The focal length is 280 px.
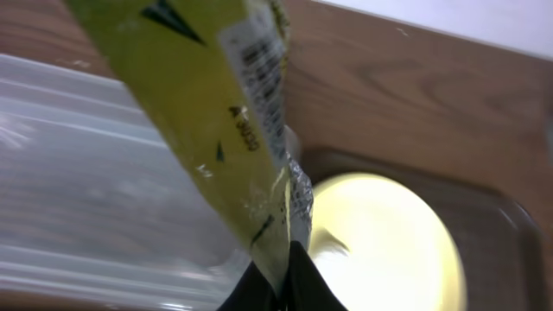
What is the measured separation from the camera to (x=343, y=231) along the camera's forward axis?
28.9 centimetres

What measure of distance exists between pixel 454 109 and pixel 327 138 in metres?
0.190

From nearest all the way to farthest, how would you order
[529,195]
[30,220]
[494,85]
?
[30,220]
[529,195]
[494,85]

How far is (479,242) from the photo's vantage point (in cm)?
31.7

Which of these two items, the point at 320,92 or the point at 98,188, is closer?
the point at 98,188

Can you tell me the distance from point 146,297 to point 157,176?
108mm

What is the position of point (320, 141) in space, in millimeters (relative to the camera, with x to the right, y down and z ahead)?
(48, -17, 320)

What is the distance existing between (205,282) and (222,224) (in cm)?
5.3

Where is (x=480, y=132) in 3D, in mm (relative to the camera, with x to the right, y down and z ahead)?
(267, -31, 367)

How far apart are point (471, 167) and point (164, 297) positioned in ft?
1.221

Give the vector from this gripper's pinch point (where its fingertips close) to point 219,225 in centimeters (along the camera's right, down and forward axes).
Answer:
(-5.5, 3.3, 17.3)

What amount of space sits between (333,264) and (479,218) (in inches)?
7.58

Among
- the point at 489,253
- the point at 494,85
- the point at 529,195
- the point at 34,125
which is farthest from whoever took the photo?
the point at 494,85

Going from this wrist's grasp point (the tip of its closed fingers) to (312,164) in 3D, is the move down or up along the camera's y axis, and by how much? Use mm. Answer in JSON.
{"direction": "up", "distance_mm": 24}

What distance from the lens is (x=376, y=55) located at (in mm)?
374

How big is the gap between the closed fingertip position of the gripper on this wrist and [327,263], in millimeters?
201

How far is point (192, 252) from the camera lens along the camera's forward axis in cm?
25.6

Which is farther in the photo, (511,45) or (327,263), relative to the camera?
(511,45)

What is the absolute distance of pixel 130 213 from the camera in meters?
0.258

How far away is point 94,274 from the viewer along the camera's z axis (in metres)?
0.240

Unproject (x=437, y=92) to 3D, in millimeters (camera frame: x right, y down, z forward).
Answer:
(213, -86, 375)

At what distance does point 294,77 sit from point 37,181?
0.919 ft

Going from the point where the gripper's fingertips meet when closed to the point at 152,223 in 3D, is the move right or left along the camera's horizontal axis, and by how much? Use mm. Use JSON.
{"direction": "left", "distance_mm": 116}

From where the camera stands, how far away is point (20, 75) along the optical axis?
28.0 cm

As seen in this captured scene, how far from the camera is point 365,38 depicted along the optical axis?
380 mm

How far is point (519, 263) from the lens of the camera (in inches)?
12.48

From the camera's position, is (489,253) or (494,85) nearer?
(489,253)
